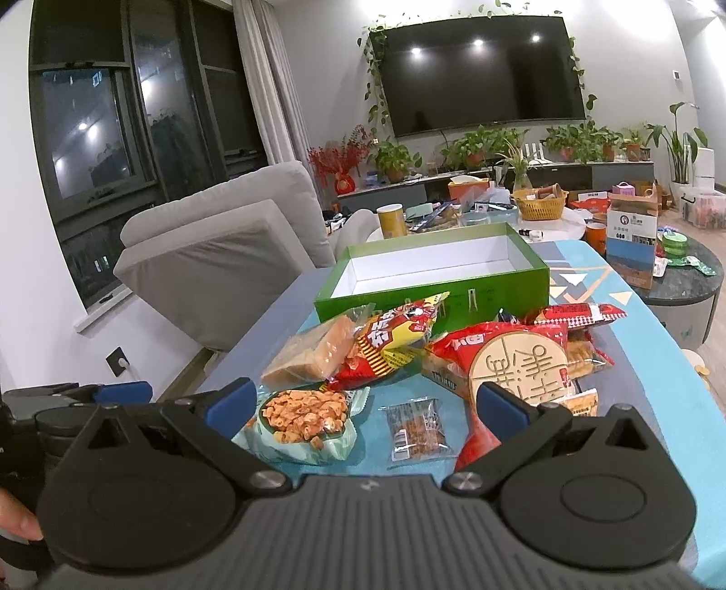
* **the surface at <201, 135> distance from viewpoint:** 173.3 centimeters.
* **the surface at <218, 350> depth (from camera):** 110.6 centimeters.
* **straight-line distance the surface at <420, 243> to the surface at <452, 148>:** 211.0 centimeters.
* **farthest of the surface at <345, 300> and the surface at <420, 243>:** The surface at <420, 243>.
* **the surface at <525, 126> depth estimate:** 216.7 centimeters.
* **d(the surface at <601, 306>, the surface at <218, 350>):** 114.3 centimeters.
